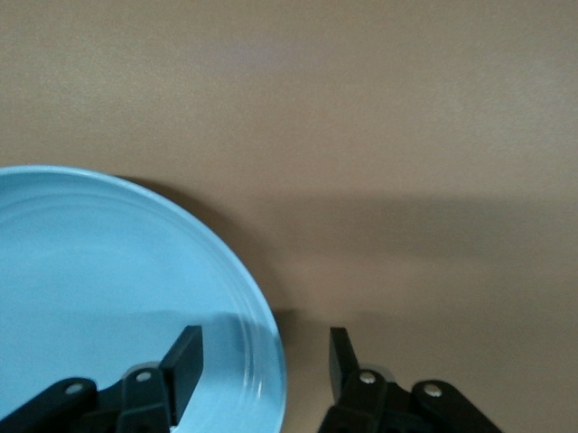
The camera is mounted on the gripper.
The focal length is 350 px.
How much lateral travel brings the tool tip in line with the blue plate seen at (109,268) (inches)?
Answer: About 3.1 inches left, I think.
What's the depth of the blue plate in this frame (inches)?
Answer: Roughly 6.7 inches.
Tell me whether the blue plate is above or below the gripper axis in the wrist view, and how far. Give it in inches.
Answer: The blue plate is 1.3 inches up.
